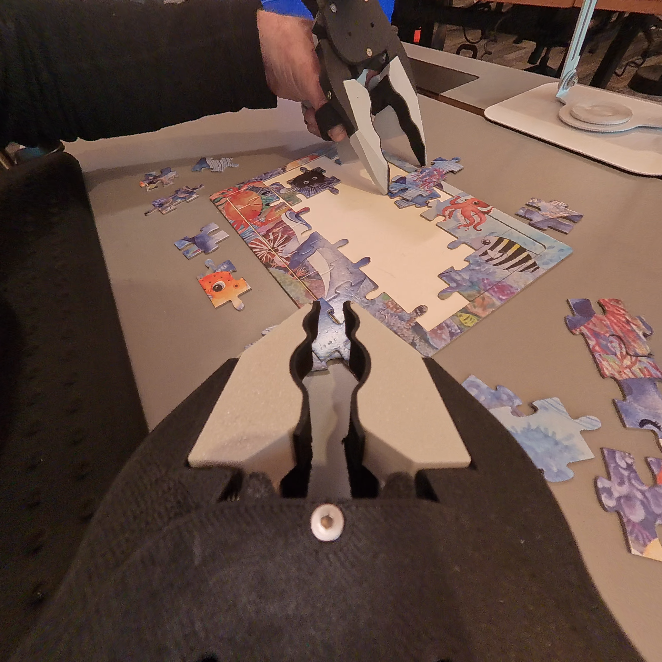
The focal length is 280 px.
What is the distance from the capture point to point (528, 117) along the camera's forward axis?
36.2 cm

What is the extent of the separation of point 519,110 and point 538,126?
0.052 metres

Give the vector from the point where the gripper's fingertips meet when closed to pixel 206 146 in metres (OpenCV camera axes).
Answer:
(-0.182, -0.252, 0.250)

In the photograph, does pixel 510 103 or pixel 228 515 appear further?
pixel 510 103

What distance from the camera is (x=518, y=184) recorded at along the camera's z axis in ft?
0.956

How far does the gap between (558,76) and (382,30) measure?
1.958 metres

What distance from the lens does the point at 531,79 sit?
44.0cm

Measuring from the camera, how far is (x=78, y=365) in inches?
7.40

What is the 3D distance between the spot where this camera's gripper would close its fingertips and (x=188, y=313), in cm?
14.3

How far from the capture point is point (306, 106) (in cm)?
31.1

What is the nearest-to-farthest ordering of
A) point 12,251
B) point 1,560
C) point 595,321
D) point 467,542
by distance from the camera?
1. point 467,542
2. point 1,560
3. point 595,321
4. point 12,251

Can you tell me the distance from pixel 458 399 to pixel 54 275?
0.328 metres

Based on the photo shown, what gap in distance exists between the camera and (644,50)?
8.076 ft

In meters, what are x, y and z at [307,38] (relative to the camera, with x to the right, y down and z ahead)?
(-0.022, -0.277, 0.263)

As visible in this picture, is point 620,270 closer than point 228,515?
No

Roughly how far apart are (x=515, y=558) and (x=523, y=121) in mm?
489

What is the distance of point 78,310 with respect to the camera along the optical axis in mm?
217

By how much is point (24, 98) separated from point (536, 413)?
0.501 m

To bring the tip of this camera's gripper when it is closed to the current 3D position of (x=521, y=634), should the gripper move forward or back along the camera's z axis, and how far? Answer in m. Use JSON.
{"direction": "back", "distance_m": 0.114}

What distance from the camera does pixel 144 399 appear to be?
0.193 metres

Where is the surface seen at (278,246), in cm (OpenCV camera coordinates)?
(-5.1, -8.2, 26.9)

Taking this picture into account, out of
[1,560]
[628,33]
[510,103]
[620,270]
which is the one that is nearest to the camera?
[1,560]

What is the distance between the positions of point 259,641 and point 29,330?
0.915ft

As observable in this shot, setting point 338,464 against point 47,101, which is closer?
point 338,464

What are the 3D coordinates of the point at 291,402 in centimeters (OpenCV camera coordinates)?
(-1.1, 2.0, 7.8)

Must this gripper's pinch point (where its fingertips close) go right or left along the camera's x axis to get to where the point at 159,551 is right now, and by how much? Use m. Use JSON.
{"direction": "left", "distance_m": 0.029}

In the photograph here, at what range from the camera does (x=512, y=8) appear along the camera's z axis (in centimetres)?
127.4
